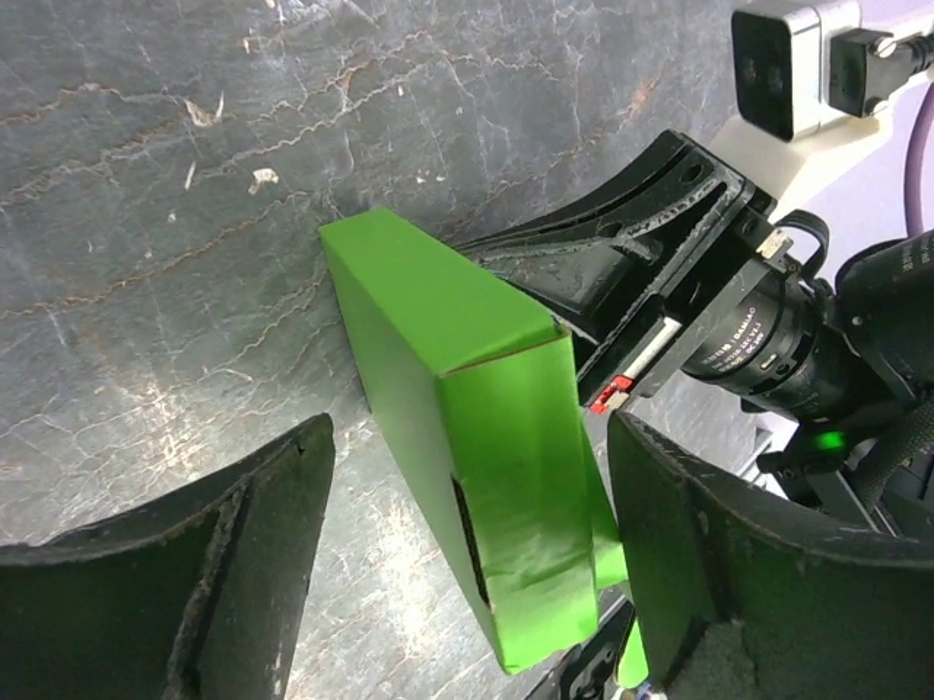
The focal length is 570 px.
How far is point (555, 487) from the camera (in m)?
0.12
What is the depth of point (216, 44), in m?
0.16
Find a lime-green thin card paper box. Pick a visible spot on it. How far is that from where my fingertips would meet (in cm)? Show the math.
Where the fingertips would meet: pixel (467, 426), depth: about 14.9 cm
Lime-green thin card paper box: pixel (464, 360), depth: about 10.1 cm
Ahead = object depth - fingertip depth = 10.1 - 14.9 = -4.8 cm
Right of the fingertips: about 0.0 cm
Down from the fingertips: about -1.8 cm
Distance = sqrt(ahead^2 + right^2 + down^2) = sqrt((-4.8)^2 + 0.0^2 + (-1.8)^2) = 5.1 cm
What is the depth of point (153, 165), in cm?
15.9
